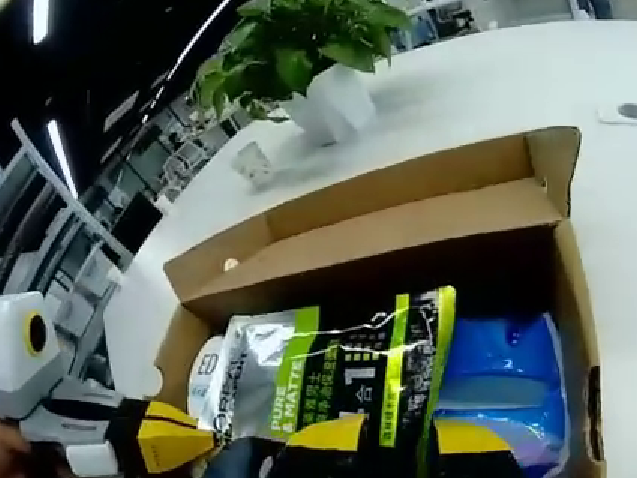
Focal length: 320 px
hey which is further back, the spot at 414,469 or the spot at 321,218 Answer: the spot at 321,218
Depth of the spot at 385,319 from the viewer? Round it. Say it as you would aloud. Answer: fourteen centimetres
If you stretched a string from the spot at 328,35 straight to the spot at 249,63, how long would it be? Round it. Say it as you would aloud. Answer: thirteen centimetres
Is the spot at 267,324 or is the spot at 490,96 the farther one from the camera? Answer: the spot at 490,96
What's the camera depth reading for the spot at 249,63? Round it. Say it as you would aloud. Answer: forty-five centimetres
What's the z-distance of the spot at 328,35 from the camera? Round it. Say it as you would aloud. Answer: forty-two centimetres
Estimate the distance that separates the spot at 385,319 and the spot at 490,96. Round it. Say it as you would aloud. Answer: forty centimetres
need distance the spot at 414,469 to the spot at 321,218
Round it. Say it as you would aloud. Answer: twenty-eight centimetres
